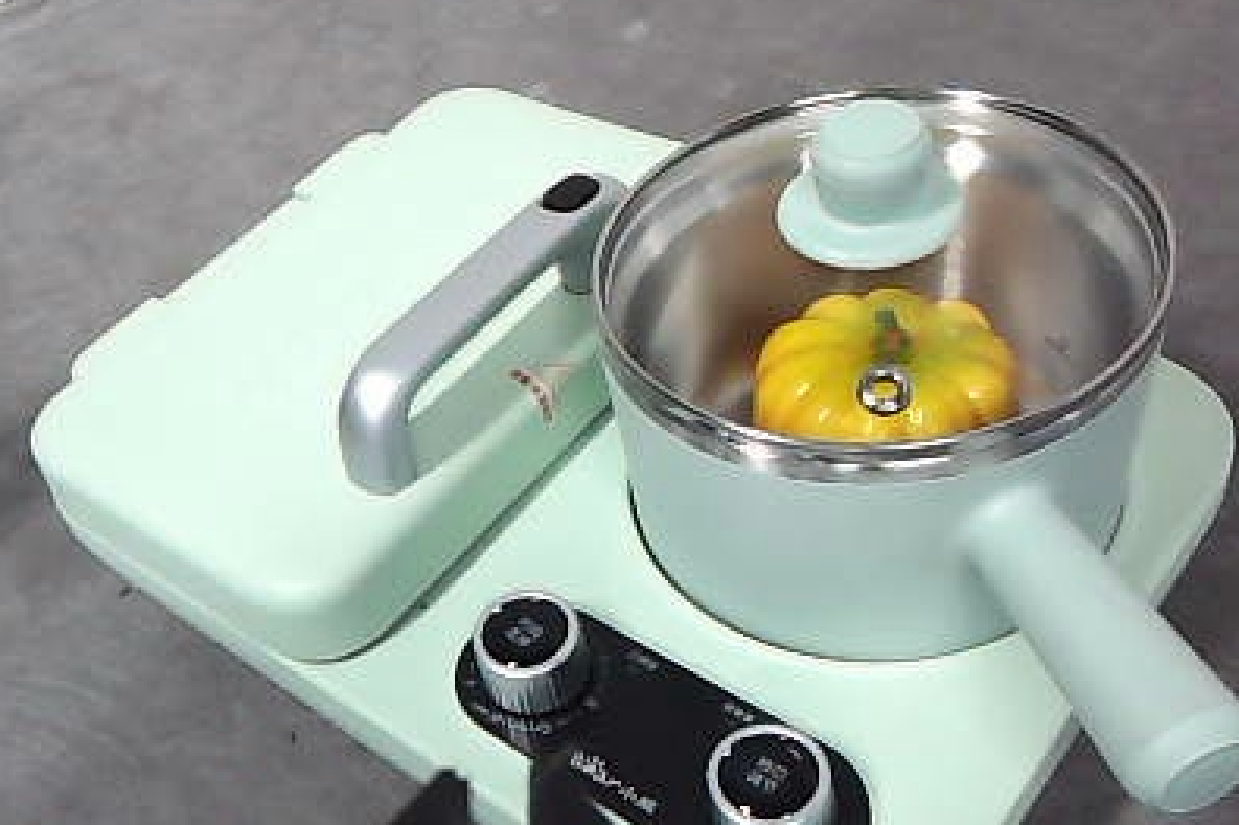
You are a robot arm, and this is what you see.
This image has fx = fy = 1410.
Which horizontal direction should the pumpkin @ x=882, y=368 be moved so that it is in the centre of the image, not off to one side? left
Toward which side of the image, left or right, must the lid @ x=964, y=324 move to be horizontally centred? left
